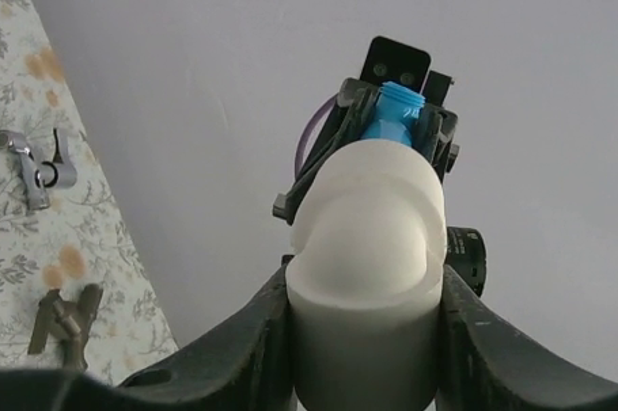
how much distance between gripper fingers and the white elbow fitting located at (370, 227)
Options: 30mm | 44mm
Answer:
44mm
